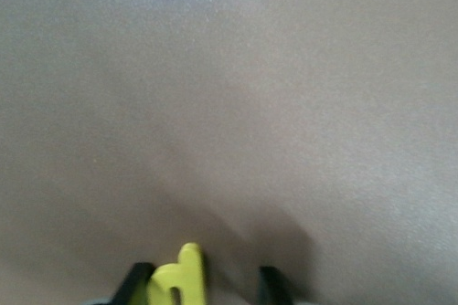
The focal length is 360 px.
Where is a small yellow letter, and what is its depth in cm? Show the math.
Position in the image: (185, 275)
Opposite edges: (147, 286), (204, 282)
Size in pixels = √((204 − 147)² + (286 − 282)²) = 57 px
True size ≈ 2.3 cm
Depth = focal length × true size / size in pixels = 360 × 2.3 / 57 = 14.5 cm
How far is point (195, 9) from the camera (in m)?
0.134
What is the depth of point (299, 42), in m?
0.134
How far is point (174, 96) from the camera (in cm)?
13.9
